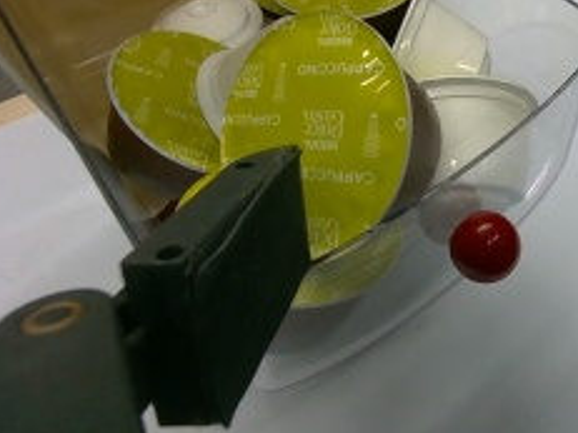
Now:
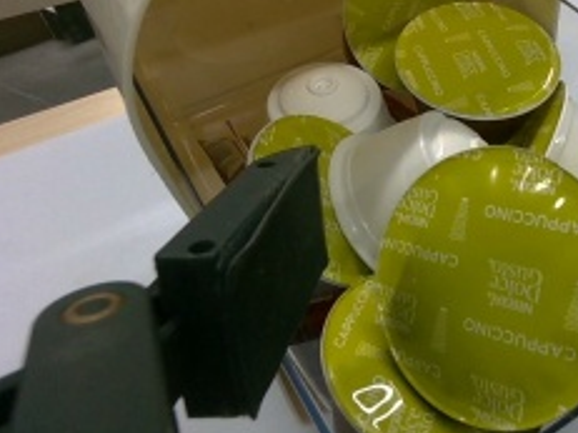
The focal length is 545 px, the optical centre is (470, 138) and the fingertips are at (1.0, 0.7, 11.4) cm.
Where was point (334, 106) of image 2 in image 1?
[211, 26]
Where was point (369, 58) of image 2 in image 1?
out of view
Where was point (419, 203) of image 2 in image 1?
[250, 78]
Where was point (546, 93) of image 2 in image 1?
out of view
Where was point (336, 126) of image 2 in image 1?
[213, 43]
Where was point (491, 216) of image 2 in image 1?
[303, 73]
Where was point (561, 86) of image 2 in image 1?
out of view
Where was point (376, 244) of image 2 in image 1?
[223, 124]
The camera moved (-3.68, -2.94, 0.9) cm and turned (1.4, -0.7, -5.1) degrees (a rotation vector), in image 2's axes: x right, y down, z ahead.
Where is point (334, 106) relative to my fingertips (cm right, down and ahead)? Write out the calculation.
Same point in image 1: (211, 26)
Lens distortion: small
Without the rotation = (211, 26) rotated by (-1.4, 0.7, 5.1) degrees = (231, 18)
Disparity in x = 231 - 334 = -103 px
Pixels from centre = 231 - 470 = -239 px
Depth = (focal length · move right - pixels from centre · move ahead) / disparity = (545 · (-3.68) - (-239) · 0.9) / (-103) = (-2005.6 - (-215.1)) / (-103) = -1790.5 / (-103) = 17.4 cm
Right of the camera = (x - centre x) · depth / focal length = (334 - 470) · 17.4 / 545 = -4.3 cm
Down from the camera = (y - centre y) · depth / focal length = (106 - 138) · 17.4 / 545 = -1.0 cm
From the fingertips = (right, down, depth) - fingertips = (-4.3, -1.0, 17.4) - (1.0, 0.7, 11.4) = (-5.3, -1.7, 6.0) cm
Between the fingers? no
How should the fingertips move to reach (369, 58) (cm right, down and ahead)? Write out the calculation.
Same point in image 1: out of view, so can't triangulate
Depth ≈ 18.9 cm
Right of the camera = (x - centre x) · depth / focal length = (369 - 470) · 18.9 / 545 = -3.5 cm
Down from the camera = (y - centre y) · depth / focal length = (58 - 138) · 18.9 / 545 = -2.8 cm
From the fingertips = (right, down, depth) - fingertips = (-3.5, -2.8, 18.9) - (1.0, 0.7, 11.4) = (-4.5, -3.5, 7.5) cm
Between the fingers? no
